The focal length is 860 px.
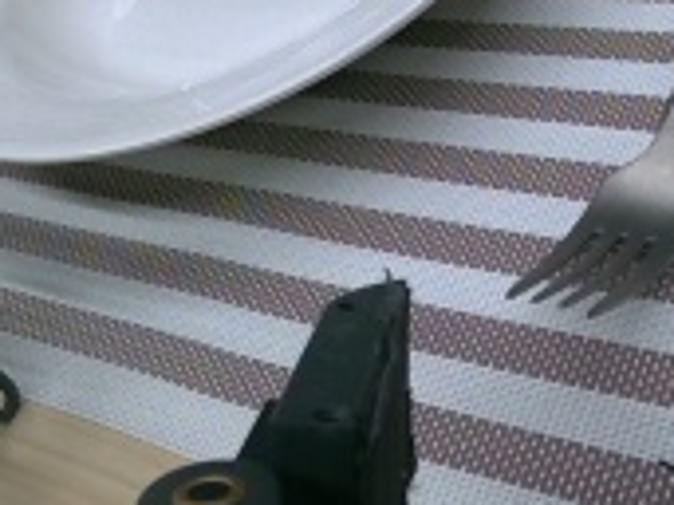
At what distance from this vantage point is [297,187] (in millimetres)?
228

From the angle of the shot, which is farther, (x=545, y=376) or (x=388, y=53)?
(x=388, y=53)

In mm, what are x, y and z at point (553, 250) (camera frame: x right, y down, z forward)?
(47, 0, 181)

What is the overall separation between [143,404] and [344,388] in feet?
0.44

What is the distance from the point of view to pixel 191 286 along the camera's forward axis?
221 millimetres

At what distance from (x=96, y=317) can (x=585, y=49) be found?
0.467 ft

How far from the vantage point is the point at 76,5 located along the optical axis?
11.94 inches

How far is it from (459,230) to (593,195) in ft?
0.10

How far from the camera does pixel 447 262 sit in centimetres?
19.4

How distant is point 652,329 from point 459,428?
4.3 cm

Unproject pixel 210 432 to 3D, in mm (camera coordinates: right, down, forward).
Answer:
(-27, 39, 192)

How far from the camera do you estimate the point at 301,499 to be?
7.4 centimetres

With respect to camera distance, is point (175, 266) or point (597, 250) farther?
point (175, 266)

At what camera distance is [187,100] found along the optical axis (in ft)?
0.72

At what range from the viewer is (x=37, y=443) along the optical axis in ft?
0.69

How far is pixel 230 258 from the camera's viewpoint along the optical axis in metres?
0.22

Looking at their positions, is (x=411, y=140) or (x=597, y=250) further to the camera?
(x=411, y=140)

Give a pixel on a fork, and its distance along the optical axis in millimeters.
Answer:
(644, 207), 178 millimeters
